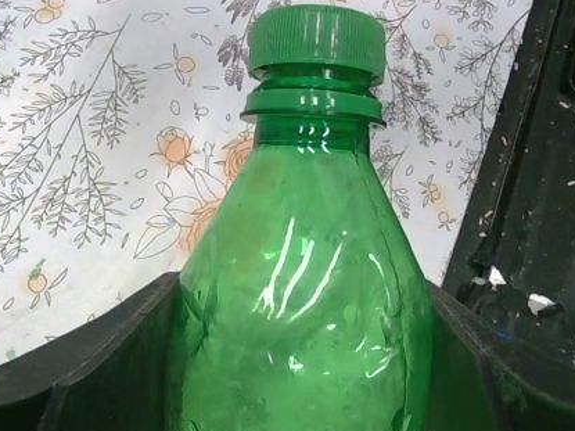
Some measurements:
> Order point (10,214) and point (491,385) by distance to the camera: which is closest? Use a full sentence.
Depth-wise, of point (10,214) and point (491,385), the nearer is point (491,385).
> Order point (38,69) and point (383,300) by distance to the camera: which is closest? Use a full sentence.
Depth-wise, of point (38,69) and point (383,300), the nearer is point (383,300).
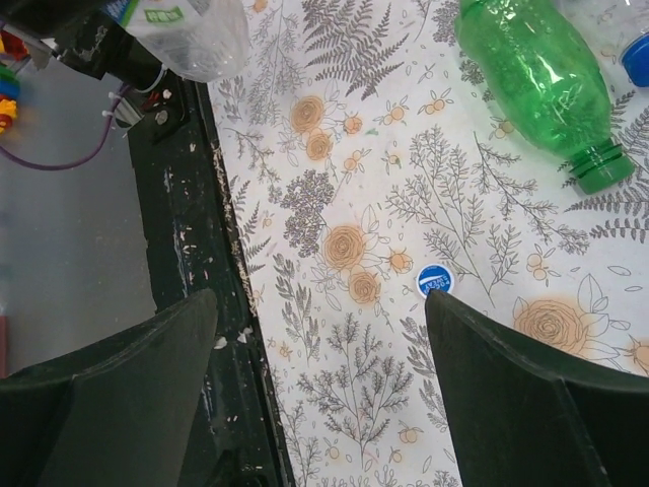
> Order point (483,393) and point (160,113) by distance to the camera: which is closest? Use a full sentence.
Depth-wise, of point (483,393) and point (160,113), the nearer is point (483,393).
> Order point (28,297) and point (127,318) by distance to the camera: which is closest? Use a full sentence.
Depth-wise, of point (28,297) and point (127,318), the nearer is point (127,318).
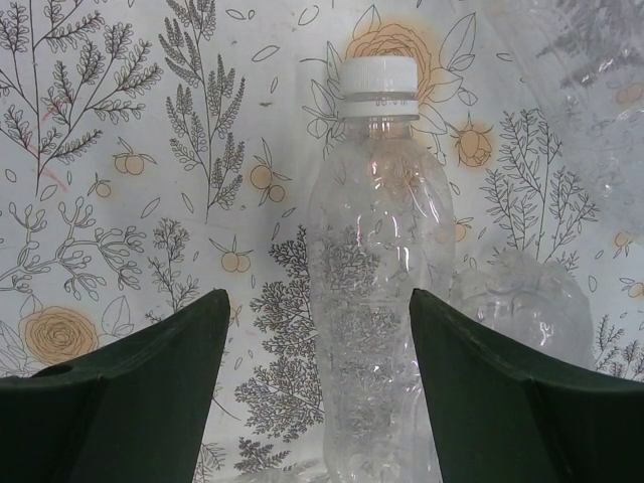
> Order point (78,61) and point (537,146) by distance to the camera: which is closest? Use a full sentence.
Depth-wise, of point (78,61) and point (537,146), the nearer is point (78,61).
> Order point (158,385) and point (261,212) by distance to the camera: which is closest? Use a full sentence.
Depth-wise, of point (158,385) and point (261,212), the nearer is point (158,385).
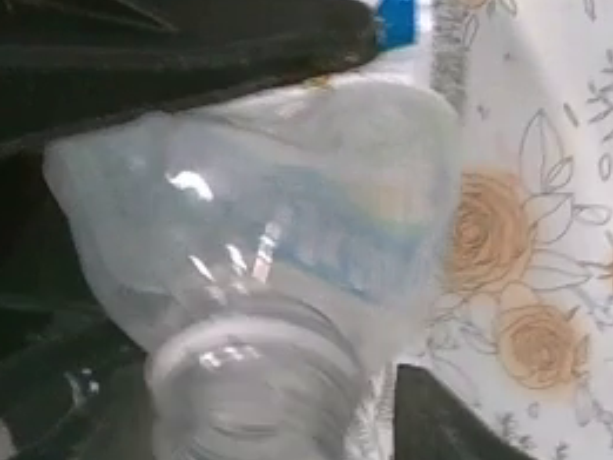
> Order point (607,132) and point (210,165) by distance to the camera: which is closest? Use a full sentence.
Depth-wise, of point (607,132) and point (210,165), the nearer is point (210,165).
> Order point (407,111) and point (449,252) by distance to the camera: which is closest? Use a full sentence.
Depth-wise, of point (407,111) and point (449,252), the nearer is point (407,111).
